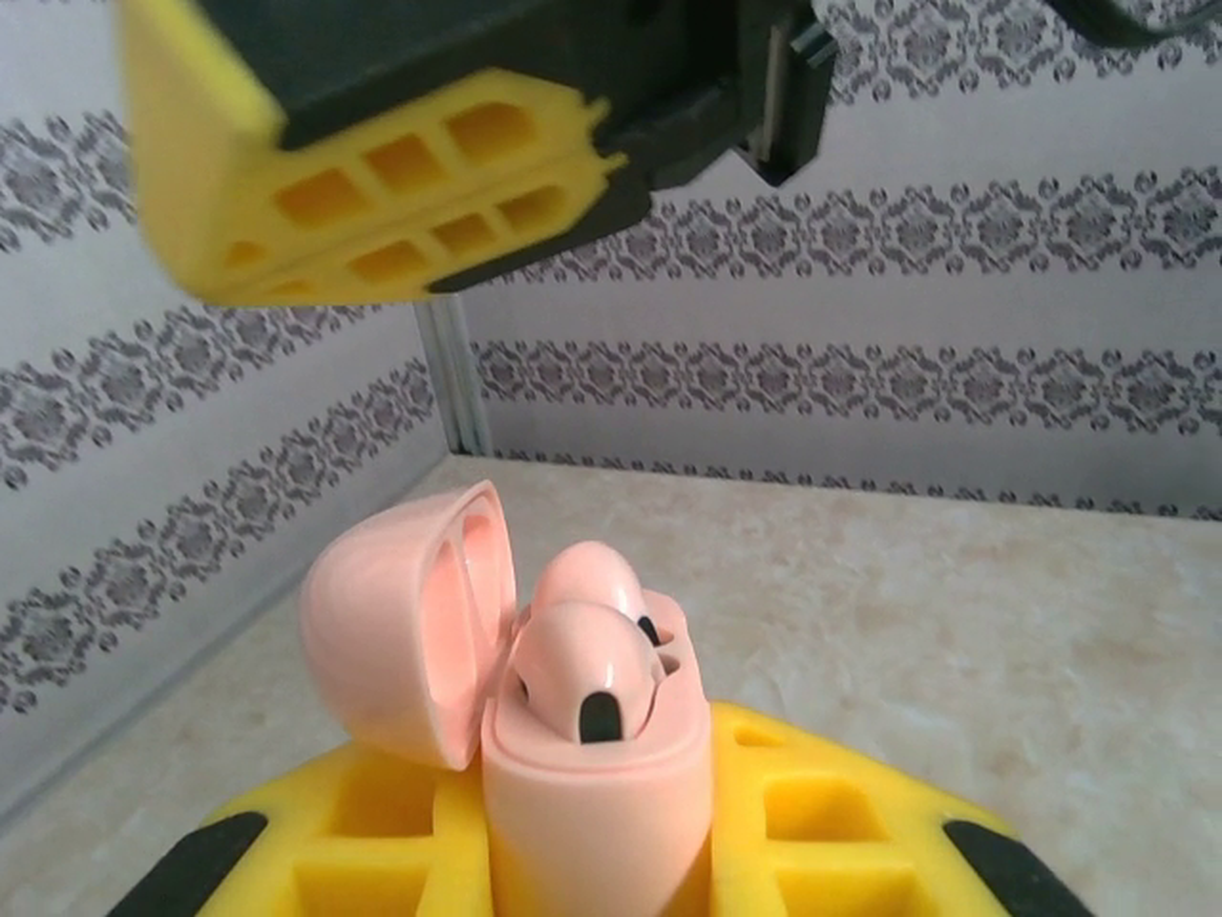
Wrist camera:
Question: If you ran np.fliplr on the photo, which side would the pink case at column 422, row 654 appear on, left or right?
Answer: Right

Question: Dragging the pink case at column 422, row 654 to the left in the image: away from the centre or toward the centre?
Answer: Away from the centre

